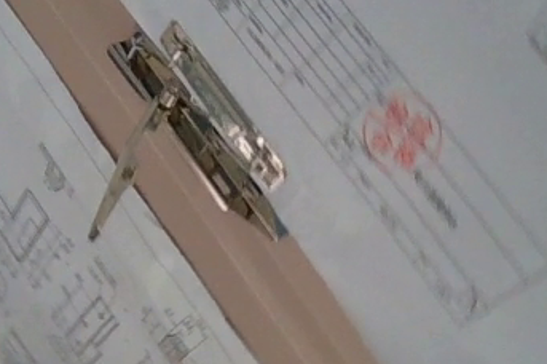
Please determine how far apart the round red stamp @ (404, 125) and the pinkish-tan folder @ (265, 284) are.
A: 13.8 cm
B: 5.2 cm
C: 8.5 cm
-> C
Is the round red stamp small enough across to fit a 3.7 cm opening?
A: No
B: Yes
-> B
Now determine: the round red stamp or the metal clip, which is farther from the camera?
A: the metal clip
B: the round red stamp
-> A
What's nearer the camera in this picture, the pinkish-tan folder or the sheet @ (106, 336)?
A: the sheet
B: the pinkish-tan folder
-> B
